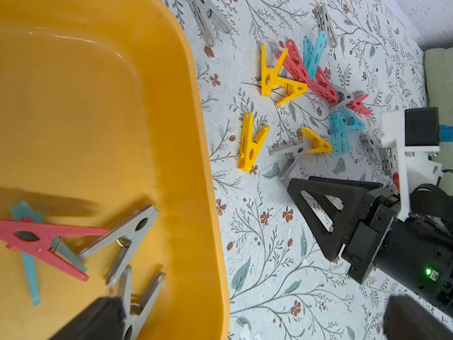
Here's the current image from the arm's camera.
| the storage box @ column 3, row 94 side relative to gripper (left/right) | left |
| fingertip advance needed to reach the storage box @ column 3, row 94 | 0.101 m |
